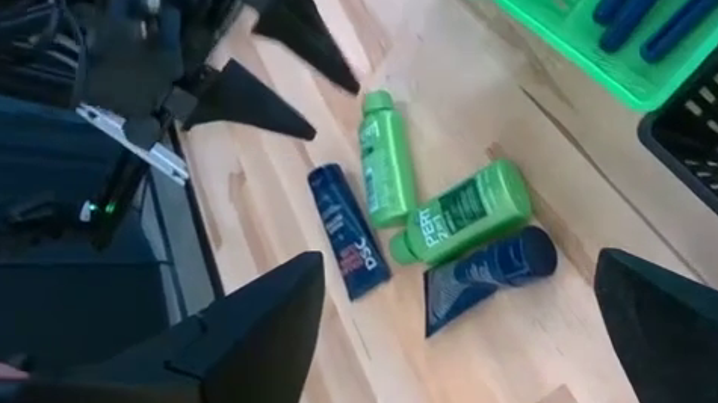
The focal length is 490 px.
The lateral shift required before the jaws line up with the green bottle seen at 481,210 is 2.3 cm right.
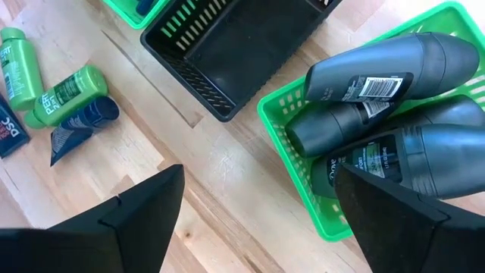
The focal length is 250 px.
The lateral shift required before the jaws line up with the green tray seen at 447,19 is 12.7 cm right.
